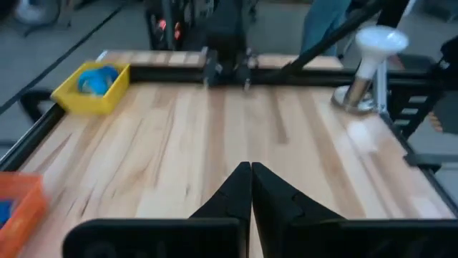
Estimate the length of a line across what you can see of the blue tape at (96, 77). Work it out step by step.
Actual size ≈ 8.4 cm
Opposite edges: (78, 86), (116, 77)
Size in the image = √((116 - 78)² + (86 - 77)²) = 39 px
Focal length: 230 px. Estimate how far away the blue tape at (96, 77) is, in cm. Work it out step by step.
Distance from the camera = focal length × actual size / size in the image = 230 × 8.4 / 39 = 49.5 cm
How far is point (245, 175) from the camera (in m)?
0.089
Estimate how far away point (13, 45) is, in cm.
268.1
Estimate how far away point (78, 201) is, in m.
0.360
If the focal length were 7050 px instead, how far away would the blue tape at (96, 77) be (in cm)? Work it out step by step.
Distance from the camera = focal length × actual size / size in the image = 7050 × 8.4 / 39 = 1518.5 cm
